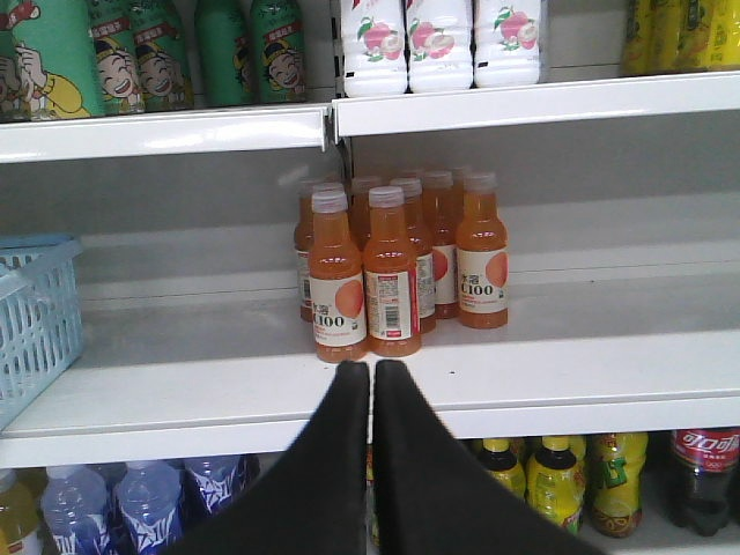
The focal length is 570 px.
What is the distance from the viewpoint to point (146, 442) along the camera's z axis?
0.568 meters

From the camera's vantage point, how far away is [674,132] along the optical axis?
2.715 ft

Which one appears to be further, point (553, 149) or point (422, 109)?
point (553, 149)

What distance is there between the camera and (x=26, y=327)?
607 mm

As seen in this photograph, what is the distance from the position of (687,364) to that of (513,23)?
400 mm

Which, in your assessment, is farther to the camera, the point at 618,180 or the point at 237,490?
the point at 618,180

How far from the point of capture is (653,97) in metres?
0.468

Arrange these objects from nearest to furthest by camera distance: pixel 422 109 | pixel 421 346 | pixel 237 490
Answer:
pixel 422 109, pixel 421 346, pixel 237 490

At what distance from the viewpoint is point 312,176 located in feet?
2.793

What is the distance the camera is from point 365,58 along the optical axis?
546 mm

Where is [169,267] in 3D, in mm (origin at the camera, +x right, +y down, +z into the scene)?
(-304, 12, 884)

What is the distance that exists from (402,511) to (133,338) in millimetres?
787

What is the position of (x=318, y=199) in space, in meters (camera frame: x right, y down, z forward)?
(-0.054, -0.067, 0.636)

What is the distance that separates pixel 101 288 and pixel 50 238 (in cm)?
17.9

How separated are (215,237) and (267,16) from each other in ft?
1.081

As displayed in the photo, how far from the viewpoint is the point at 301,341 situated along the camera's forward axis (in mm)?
737

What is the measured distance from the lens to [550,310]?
78.2cm

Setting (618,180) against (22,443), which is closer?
(22,443)

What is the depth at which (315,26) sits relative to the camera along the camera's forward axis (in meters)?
0.774

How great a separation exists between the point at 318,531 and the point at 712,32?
0.681m

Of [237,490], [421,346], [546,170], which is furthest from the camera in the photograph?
[546,170]

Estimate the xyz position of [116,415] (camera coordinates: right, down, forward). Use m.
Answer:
(-0.257, 0.160, 0.592)

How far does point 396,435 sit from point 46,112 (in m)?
0.538
